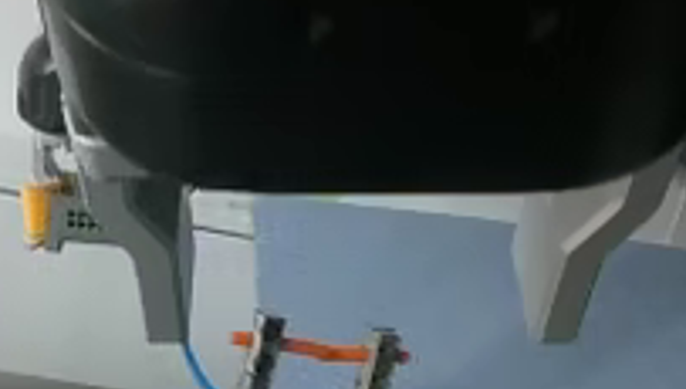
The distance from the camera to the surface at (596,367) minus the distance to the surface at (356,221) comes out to -170mm.
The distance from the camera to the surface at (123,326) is 1063mm.
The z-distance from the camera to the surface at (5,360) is 1047mm.
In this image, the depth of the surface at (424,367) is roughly 833mm.
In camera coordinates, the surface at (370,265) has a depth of 983mm.
